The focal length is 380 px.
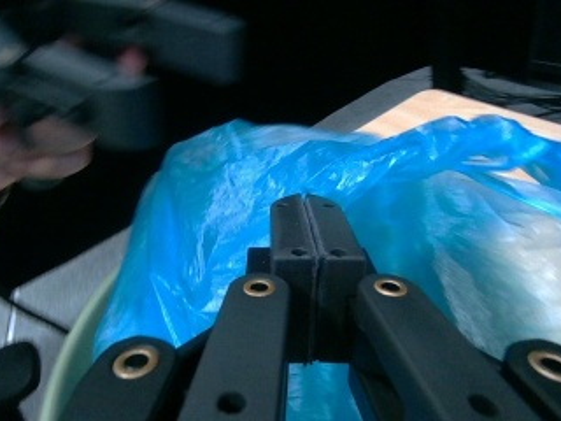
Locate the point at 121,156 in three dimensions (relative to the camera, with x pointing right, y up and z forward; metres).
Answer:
(-0.528, 0.178, 1.241)

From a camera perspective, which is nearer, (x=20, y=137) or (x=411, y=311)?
(x=411, y=311)

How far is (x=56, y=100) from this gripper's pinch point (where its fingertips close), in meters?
0.085

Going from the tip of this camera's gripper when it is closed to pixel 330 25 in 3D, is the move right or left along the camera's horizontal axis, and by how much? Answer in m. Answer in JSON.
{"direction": "right", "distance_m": 0.161}

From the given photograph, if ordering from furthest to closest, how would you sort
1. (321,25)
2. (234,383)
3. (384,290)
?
(321,25), (384,290), (234,383)

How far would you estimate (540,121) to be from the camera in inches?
20.02

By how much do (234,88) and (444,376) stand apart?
1.234 metres

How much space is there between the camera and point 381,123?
619 millimetres

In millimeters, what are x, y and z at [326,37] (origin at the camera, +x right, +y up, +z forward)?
(155, 585, 1293)

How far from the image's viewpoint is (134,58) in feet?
0.578

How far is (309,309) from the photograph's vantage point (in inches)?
3.27

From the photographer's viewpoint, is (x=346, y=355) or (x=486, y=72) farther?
(x=486, y=72)

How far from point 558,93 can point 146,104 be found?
5.702 feet

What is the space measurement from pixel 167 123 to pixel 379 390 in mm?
1167

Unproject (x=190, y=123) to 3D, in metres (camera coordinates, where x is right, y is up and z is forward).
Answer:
(-0.284, 0.272, 1.183)

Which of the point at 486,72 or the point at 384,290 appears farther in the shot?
the point at 486,72

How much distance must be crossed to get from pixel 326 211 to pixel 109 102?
72 millimetres

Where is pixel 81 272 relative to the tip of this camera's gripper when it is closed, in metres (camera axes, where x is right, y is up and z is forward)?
(-0.724, -0.219, 1.231)

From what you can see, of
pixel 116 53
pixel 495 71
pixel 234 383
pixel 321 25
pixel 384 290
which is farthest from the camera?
pixel 495 71

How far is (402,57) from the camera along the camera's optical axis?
1.530 meters

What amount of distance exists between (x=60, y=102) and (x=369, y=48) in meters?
1.474

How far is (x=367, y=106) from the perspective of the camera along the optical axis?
161.2cm

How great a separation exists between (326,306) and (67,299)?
55.98 inches

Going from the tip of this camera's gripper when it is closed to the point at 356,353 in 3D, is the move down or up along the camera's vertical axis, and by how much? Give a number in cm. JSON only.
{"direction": "down", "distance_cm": 2.3}

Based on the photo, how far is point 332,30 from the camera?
4.225ft

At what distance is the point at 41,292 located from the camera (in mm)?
1320

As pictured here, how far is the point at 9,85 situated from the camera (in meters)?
0.116
